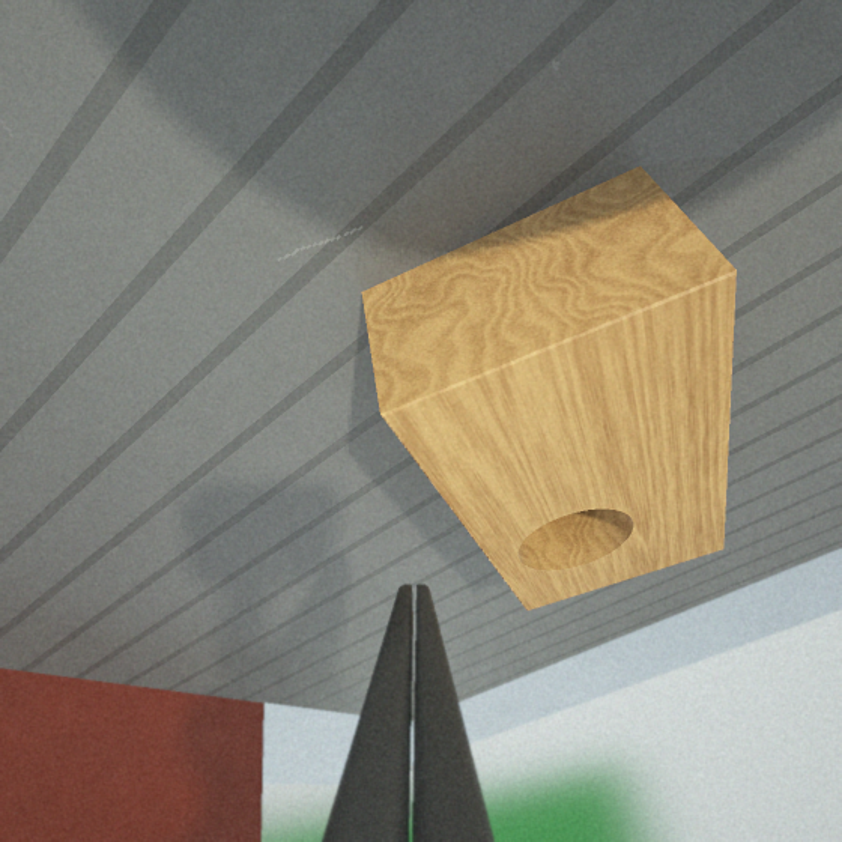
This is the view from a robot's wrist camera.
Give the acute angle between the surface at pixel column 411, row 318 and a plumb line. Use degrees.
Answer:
0
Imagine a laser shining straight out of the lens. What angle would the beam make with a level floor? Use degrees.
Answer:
41
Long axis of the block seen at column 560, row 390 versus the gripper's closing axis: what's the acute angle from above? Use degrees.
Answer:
69
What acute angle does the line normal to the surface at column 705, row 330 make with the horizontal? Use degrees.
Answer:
90
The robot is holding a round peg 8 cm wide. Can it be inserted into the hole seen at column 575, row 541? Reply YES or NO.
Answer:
NO
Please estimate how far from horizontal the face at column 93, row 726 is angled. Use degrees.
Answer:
90
